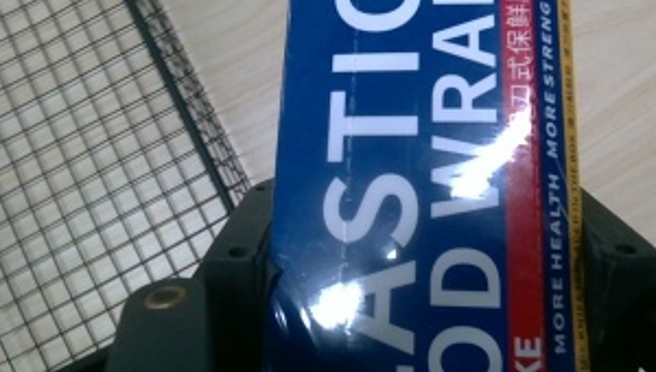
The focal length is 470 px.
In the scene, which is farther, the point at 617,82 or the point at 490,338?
the point at 617,82

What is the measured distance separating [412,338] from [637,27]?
0.26 meters

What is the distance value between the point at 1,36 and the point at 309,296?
280mm

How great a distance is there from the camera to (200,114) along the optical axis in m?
0.26

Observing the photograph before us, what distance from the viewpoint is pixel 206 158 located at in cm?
17.2

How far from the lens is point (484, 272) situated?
6.7 cm

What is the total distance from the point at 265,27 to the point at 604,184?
19.9cm

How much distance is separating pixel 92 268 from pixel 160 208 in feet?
0.15

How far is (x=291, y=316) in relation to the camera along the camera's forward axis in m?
0.07

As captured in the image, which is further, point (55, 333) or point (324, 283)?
point (55, 333)

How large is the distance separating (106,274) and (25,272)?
0.04 m

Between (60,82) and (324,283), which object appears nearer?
(324,283)

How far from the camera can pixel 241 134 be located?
0.832 feet

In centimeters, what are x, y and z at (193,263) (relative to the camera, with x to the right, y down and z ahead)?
(-6.8, 4.0, 24.8)

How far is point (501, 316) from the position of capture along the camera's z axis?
0.07 m

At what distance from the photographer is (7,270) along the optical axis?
25.4cm

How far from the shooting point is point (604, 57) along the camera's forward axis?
24.4cm

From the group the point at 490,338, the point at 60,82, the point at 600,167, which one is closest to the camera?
the point at 490,338

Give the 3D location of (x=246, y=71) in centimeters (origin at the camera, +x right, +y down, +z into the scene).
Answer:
(-4.3, -6.2, 25.7)

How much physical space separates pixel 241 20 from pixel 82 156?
0.11m

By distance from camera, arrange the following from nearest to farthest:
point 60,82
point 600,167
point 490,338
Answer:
1. point 490,338
2. point 600,167
3. point 60,82

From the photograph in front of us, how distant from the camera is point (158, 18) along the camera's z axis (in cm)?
26.2

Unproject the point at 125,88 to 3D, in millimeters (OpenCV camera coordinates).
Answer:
(-107, -52, 259)
